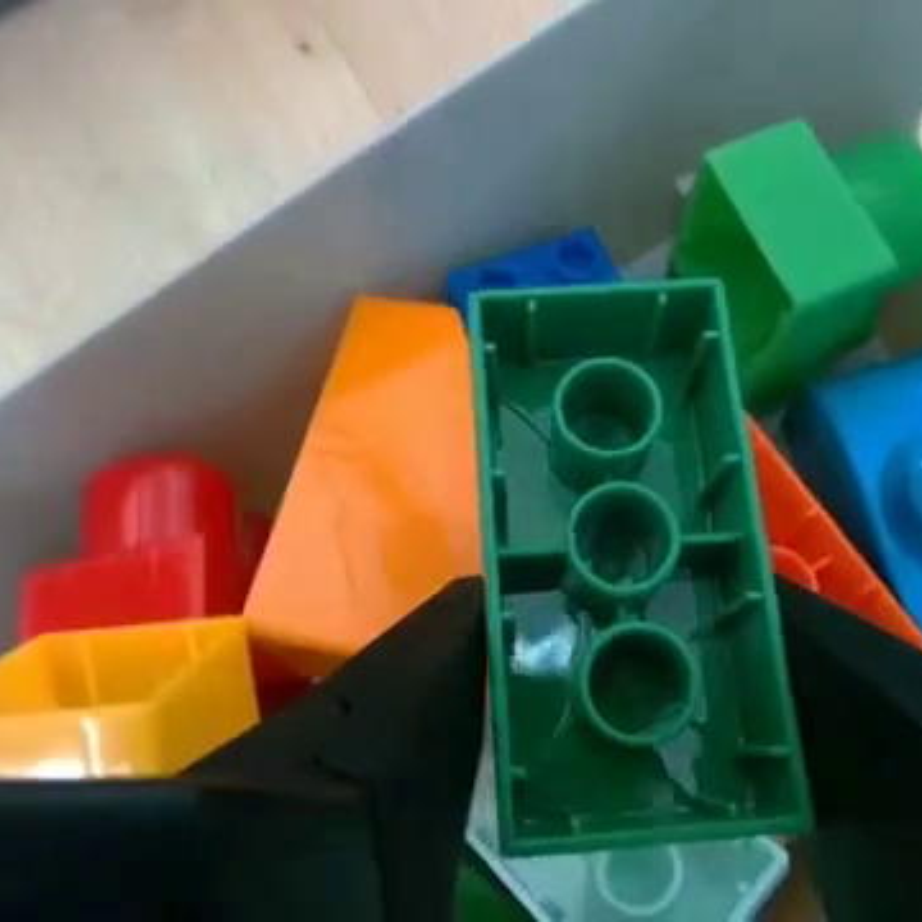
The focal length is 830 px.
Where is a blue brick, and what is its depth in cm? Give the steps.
Pixel: (567, 259)
Opposite edges: (448, 282), (604, 253)
Span in the image = sqrt((604 - 448)^2 + (282 - 253)^2) = 159 px
Physical span ≈ 3.0 cm
Distance = focal length * physical span / span in the image = 830 * 3.0 / 159 = 15.7 cm
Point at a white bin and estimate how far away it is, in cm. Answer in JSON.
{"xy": [549, 149], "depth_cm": 14.7}
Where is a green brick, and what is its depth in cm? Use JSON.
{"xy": [641, 692], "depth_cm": 9.5}
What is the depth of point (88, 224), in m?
0.225
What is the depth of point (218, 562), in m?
0.132
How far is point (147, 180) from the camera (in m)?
0.227
